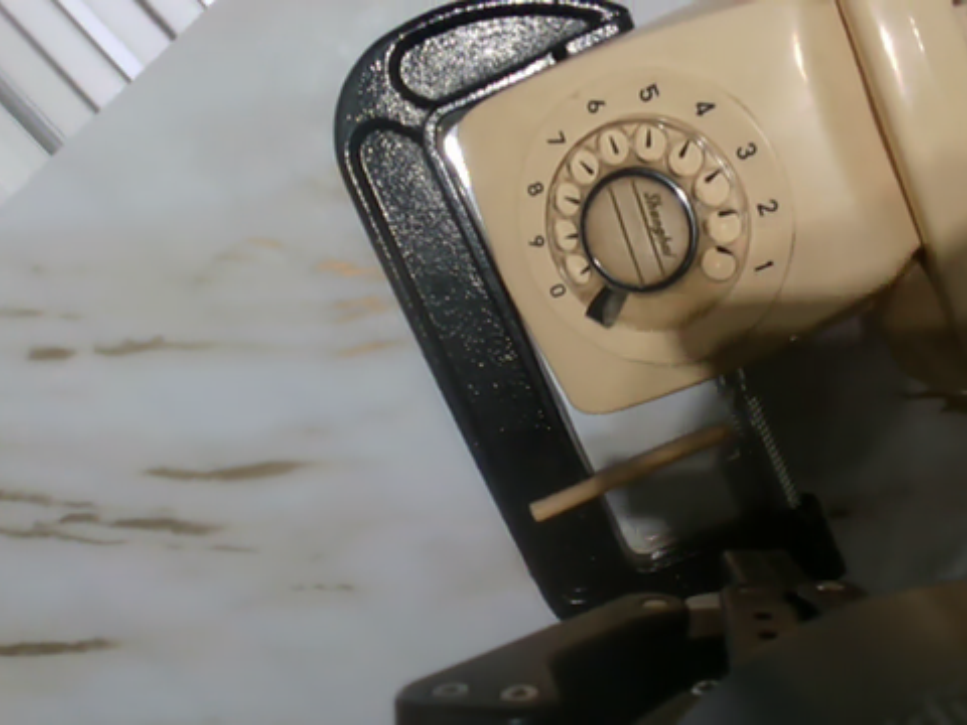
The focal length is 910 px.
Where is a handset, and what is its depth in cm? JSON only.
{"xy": [953, 182], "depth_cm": 31.0}
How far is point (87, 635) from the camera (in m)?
0.43
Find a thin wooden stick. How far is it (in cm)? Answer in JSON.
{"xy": [629, 478], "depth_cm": 42.1}
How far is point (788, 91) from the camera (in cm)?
31.2
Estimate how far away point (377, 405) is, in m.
0.42
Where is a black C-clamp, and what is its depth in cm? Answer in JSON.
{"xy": [448, 345], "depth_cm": 40.7}
